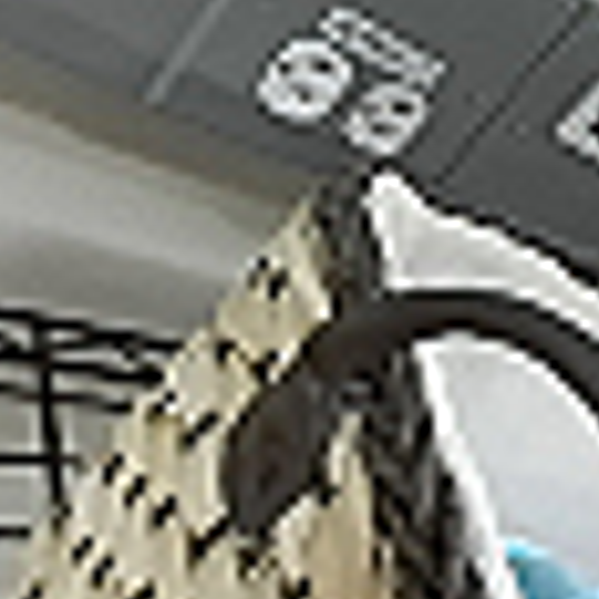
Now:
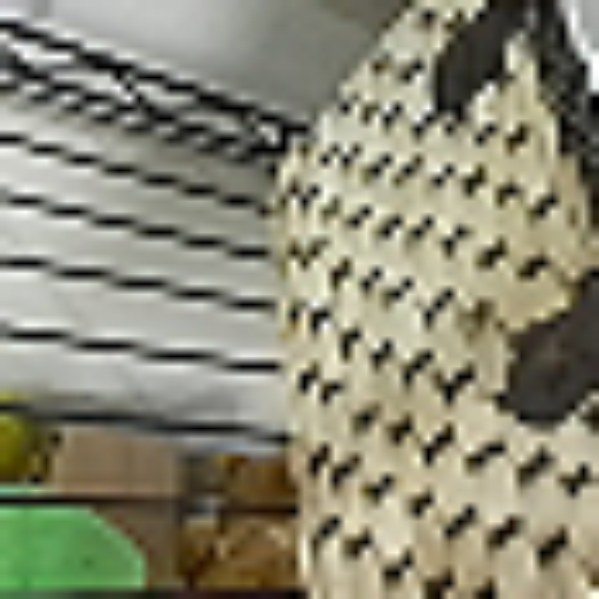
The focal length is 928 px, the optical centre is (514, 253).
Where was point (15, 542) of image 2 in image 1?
out of view
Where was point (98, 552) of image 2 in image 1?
out of view
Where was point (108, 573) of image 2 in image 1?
out of view
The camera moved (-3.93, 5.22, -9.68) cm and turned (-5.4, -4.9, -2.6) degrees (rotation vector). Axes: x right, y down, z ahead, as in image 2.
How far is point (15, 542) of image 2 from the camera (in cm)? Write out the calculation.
In image 1: out of view, so can't triangulate
Depth ≈ 45.2 cm
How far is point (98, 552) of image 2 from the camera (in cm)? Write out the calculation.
In image 1: out of view, so can't triangulate
Depth ≈ 47.5 cm
